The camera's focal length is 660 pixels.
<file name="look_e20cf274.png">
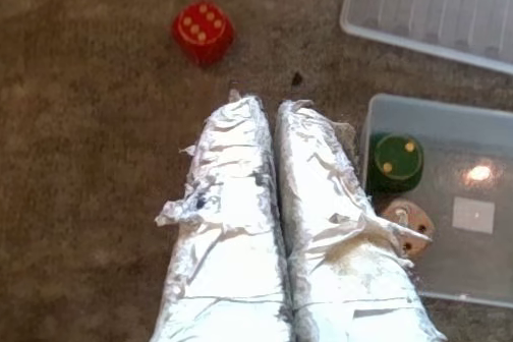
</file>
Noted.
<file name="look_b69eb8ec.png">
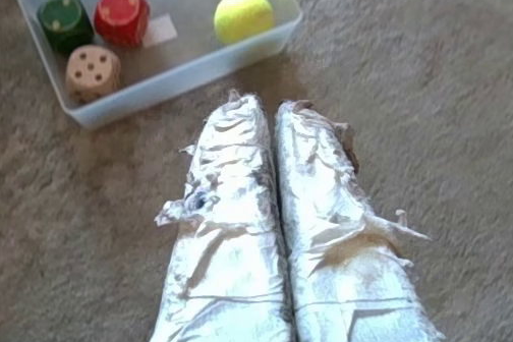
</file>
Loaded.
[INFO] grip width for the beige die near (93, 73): 0.057 metres
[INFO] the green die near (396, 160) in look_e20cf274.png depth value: 0.617 metres
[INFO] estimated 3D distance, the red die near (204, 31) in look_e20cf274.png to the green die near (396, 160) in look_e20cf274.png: 0.229 metres
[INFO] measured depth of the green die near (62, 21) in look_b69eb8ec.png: 0.705 metres
